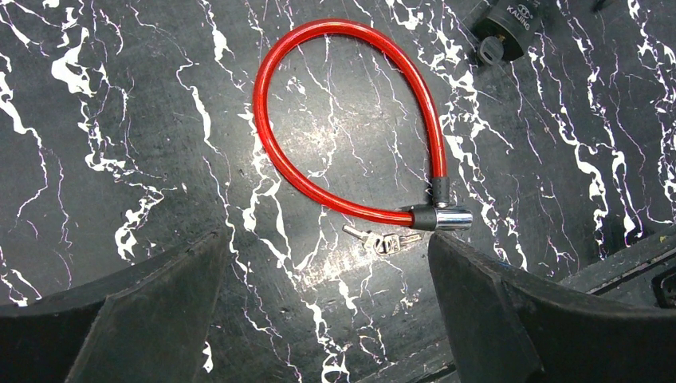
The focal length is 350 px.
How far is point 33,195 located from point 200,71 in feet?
0.566

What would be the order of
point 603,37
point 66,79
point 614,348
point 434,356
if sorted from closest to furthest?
point 614,348 → point 66,79 → point 434,356 → point 603,37

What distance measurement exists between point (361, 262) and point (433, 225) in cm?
7.7

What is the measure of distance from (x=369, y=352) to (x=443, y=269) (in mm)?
241

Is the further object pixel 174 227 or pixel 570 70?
pixel 570 70

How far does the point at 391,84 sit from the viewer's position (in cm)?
34.4

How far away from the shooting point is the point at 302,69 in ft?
1.072

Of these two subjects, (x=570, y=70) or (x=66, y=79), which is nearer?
(x=66, y=79)

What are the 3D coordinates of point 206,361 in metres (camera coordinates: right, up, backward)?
(-0.112, -0.149, -0.306)

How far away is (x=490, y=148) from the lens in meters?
0.364

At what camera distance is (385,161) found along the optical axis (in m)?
0.341

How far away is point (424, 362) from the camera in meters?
0.345

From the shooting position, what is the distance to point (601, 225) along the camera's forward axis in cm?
38.9

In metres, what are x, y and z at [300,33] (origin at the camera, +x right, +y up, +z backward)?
(-0.028, 0.149, -0.318)

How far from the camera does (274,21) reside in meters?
0.322

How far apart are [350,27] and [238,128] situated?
143mm

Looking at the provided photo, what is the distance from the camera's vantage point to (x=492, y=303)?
0.091 metres
